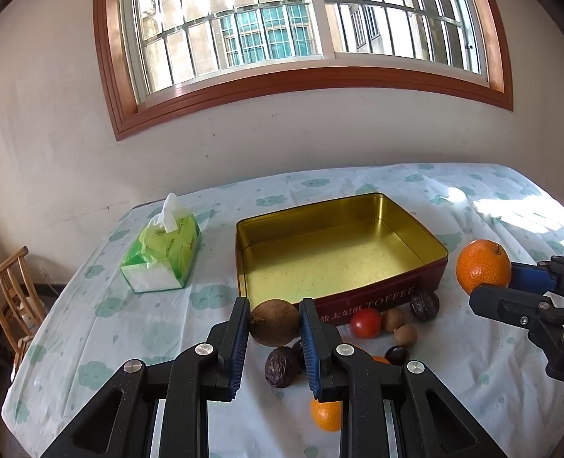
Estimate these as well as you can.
For my depth test, please say which of the green tissue pack at (x=162, y=257) and the small orange at (x=326, y=415) is the farther object. Answer in a sentence.

The green tissue pack, it's more distant.

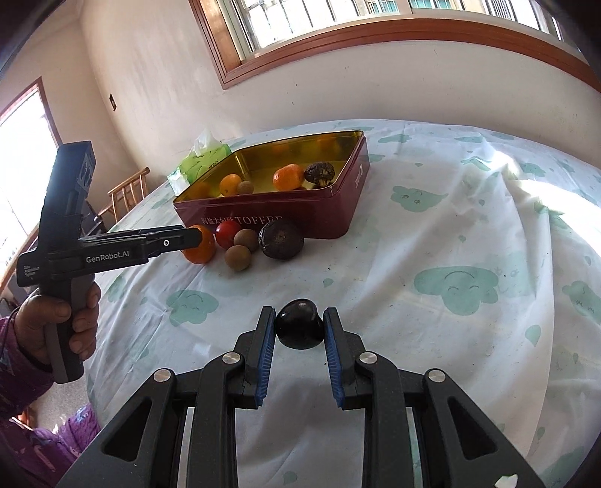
For my depth test, please say which of the red tin at (x=301, y=218) and the dark round fruit at (x=299, y=323) is the farther object. Answer in a sentence.

The red tin, it's more distant.

